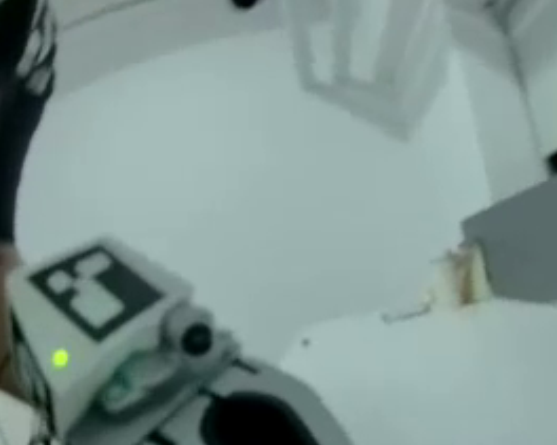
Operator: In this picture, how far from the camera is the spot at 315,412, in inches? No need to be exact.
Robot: 6 inches
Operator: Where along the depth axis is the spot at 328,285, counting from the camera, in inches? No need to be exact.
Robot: 65 inches
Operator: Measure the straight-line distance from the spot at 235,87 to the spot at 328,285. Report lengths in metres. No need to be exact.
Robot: 1.26 metres
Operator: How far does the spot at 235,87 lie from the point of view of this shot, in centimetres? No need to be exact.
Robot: 200 centimetres
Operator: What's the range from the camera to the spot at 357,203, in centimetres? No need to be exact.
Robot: 172 centimetres
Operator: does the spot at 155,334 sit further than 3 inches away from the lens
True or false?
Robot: true
